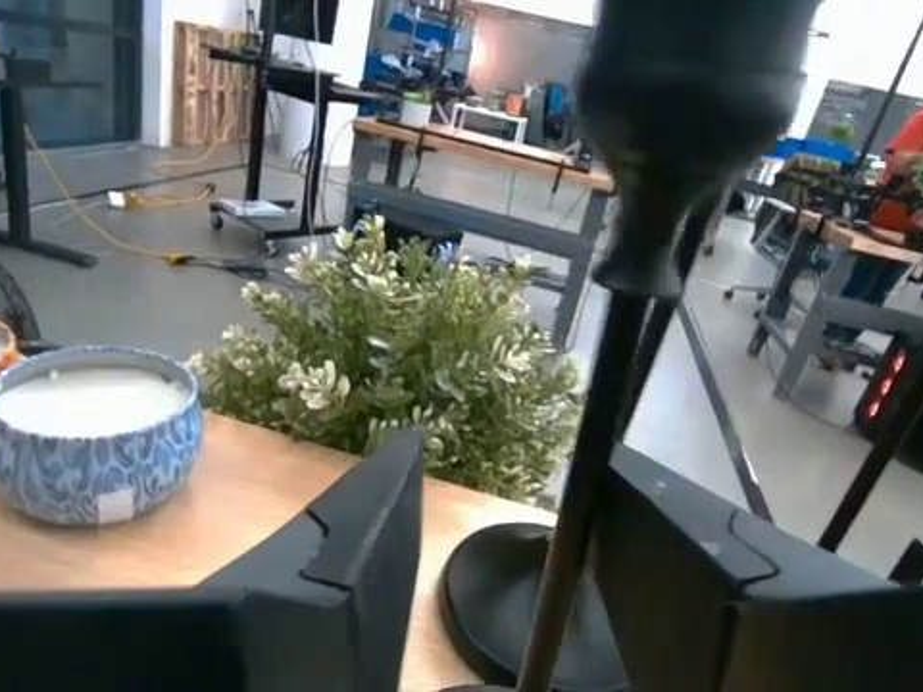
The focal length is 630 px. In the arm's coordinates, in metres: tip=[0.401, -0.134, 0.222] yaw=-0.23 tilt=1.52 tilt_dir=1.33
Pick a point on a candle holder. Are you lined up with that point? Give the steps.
Candle holder: pixel (631, 289)
Going straight down, the gripper lands: below the picture
Gap right in the picture: about 0.005 m
Gap up in the picture: about -0.021 m (measured in the arm's xy plane; from this camera angle, the point appears above the landing spot)
Picture right, in the arm's axes = (cos(yaw), sin(yaw)) = (cos(-0.23), sin(-0.23)) = (0.974, -0.228)
Picture up, in the arm's axes = (-sin(yaw), cos(yaw)) = (0.228, 0.974)
Move = gap right * picture right + gap up * picture up = 0.005 * (0.974, -0.228) + (-0.021) * (0.228, 0.974) = (0.000, -0.022) m
New position = tip + move = (0.401, -0.134) + (0.000, -0.022) = (0.401, -0.156) m
Length of the move = sqrt(0.000^2 + (-0.022)^2) = 0.022 m
Lined up (within 0.02 m)? 0.022 >= 0.02, so no
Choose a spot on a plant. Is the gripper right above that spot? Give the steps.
Plant: pixel (402, 375)
Going straight down, the gripper lands: below the picture
Gap right in the picture: about -0.023 m
Gap up in the picture: about 0.138 m
Picture right, in the arm's axes = (cos(yaw), sin(yaw)) = (cos(-0.23), sin(-0.23)) = (0.974, -0.228)
Picture up, in the arm's axes = (-sin(yaw), cos(yaw)) = (0.228, 0.974)
Move = gap right * picture right + gap up * picture up = -0.023 * (0.974, -0.228) + 0.138 * (0.228, 0.974) = (0.009, 0.140) m
New position = tip + move = (0.401, -0.134) + (0.009, 0.140) = (0.410, 0.006) m
Length of the move = sqrt(0.009^2 + 0.140^2) = 0.140 m
Lined up (within 0.02 m)? 0.140 >= 0.02, so no
